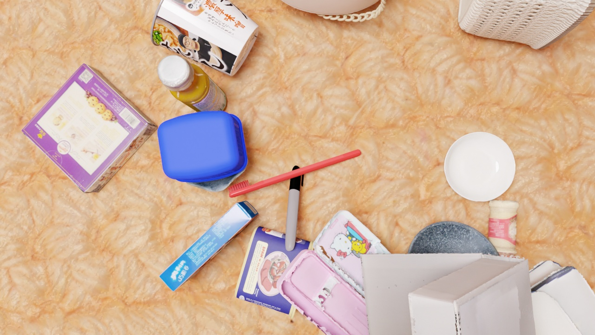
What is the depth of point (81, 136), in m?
0.650
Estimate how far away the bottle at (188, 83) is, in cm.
59.1
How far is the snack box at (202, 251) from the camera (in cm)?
63.0
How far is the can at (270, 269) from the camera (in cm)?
64.0
